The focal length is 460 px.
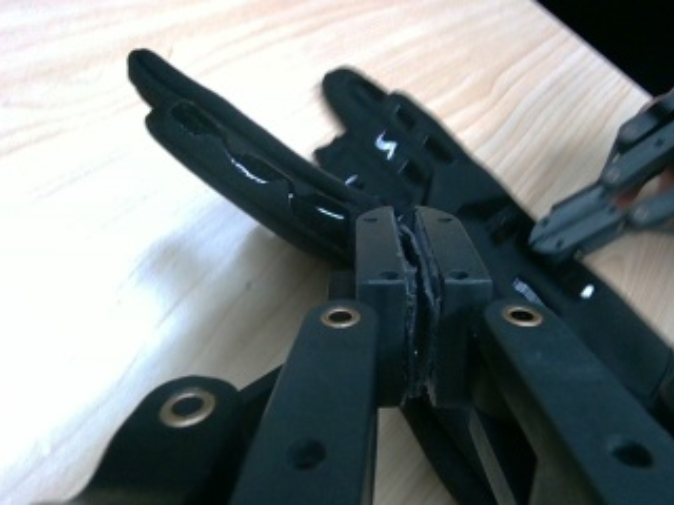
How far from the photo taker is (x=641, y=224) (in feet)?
0.63

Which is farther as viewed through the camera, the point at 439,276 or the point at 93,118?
the point at 93,118

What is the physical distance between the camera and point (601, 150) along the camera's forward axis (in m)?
0.32

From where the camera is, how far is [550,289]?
0.21 m

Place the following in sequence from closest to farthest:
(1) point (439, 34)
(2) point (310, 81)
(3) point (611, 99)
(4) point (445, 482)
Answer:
(4) point (445, 482), (2) point (310, 81), (1) point (439, 34), (3) point (611, 99)

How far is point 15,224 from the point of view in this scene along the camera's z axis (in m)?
0.17

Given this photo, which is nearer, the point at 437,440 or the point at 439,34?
the point at 437,440

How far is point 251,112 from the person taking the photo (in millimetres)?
230

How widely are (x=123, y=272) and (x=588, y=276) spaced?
0.21 metres

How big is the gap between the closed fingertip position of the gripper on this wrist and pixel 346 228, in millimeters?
24

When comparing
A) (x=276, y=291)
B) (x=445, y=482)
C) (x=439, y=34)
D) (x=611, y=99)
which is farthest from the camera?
(x=611, y=99)

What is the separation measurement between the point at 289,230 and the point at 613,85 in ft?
1.24

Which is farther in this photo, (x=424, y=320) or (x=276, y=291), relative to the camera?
(x=276, y=291)

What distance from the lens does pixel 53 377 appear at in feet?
0.49

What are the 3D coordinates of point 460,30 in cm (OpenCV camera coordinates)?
(9.5, -17.1, 34.3)

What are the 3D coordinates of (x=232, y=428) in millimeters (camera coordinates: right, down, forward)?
(-13, 22, 58)

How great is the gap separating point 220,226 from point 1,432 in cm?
9.6

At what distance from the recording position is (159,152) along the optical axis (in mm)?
202

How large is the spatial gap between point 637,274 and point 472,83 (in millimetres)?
164

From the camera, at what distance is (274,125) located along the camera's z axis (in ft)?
0.76

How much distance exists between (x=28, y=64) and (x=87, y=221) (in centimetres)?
8.6

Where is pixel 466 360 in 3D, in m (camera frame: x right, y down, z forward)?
(0.024, 0.020, 0.083)

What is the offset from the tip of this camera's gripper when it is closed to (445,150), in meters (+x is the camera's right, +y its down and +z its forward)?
(0.039, -0.060, 0.125)

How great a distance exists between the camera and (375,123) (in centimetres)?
23.7

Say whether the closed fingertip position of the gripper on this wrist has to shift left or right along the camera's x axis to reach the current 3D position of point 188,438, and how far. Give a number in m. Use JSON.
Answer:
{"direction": "left", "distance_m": 0.036}

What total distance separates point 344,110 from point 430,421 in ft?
0.52

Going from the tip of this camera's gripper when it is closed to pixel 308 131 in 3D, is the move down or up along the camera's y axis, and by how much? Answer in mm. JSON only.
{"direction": "up", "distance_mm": 68}
